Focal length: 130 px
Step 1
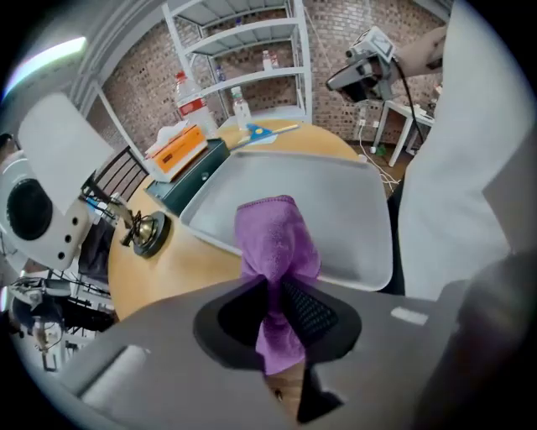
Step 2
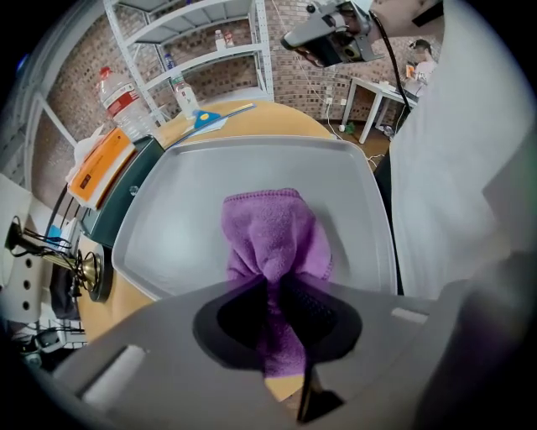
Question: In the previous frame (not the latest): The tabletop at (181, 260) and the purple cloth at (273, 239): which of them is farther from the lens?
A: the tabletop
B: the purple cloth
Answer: A

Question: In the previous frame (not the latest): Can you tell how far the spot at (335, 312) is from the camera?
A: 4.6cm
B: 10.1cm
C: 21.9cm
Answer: A

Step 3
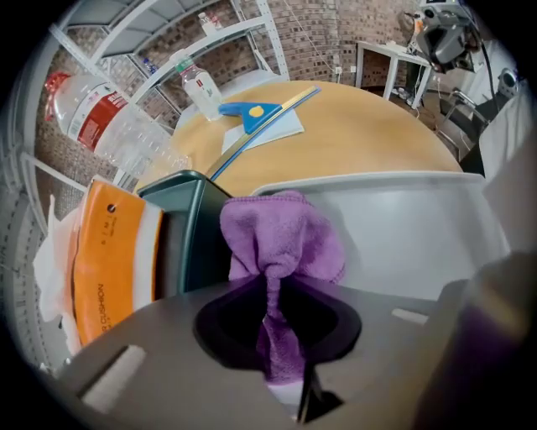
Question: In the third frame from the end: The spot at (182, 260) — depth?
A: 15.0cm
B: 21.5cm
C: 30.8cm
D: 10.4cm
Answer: B

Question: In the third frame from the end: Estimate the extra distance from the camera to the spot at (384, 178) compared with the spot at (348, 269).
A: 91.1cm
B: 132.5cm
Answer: A

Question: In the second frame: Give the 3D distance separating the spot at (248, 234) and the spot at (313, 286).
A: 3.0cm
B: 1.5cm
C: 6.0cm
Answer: C

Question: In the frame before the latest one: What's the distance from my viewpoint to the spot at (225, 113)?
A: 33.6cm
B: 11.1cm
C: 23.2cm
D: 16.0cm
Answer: A

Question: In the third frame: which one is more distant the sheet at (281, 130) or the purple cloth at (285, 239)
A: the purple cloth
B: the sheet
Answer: B

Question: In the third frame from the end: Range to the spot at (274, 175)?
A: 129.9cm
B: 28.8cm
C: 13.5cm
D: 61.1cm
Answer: B

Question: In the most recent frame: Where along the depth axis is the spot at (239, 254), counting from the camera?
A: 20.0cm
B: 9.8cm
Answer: B

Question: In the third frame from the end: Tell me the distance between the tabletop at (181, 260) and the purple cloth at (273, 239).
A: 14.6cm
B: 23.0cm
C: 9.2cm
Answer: B

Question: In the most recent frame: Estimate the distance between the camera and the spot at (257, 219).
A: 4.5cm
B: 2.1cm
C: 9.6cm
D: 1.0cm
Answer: C

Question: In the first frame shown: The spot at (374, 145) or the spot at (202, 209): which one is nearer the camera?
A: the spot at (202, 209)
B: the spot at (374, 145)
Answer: A

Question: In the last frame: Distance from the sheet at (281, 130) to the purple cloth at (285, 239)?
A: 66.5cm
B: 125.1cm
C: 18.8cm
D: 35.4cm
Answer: C

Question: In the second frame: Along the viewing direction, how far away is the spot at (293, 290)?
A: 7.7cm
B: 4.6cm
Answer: A

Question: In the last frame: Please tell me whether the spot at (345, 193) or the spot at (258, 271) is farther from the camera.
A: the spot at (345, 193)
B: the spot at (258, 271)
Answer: A

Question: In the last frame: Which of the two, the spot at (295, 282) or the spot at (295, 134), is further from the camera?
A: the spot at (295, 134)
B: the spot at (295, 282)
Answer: A

